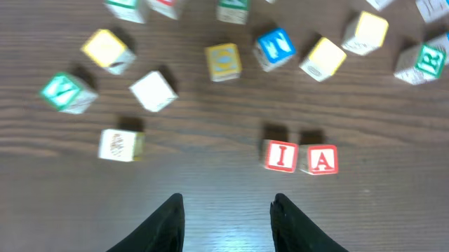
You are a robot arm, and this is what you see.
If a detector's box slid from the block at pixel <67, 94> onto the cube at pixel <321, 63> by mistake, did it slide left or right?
right
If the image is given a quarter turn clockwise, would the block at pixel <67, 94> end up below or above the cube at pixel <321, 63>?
above
